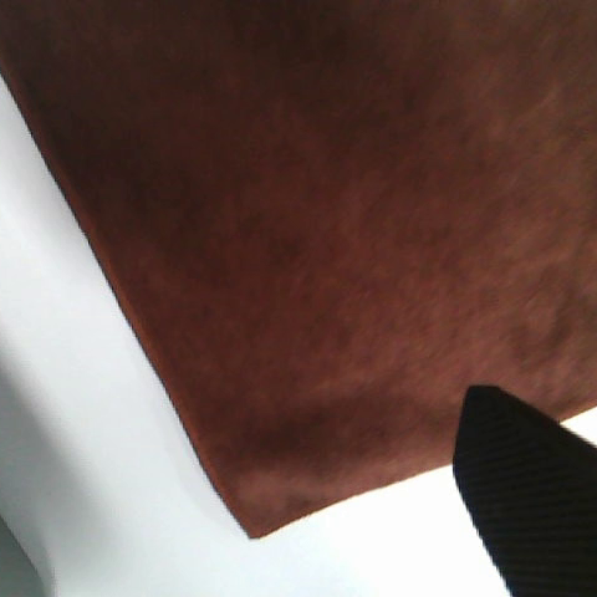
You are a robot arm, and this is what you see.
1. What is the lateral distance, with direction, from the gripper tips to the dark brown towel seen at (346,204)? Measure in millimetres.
Right 52 mm
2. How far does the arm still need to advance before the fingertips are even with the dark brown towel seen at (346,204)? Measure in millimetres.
About 129 mm
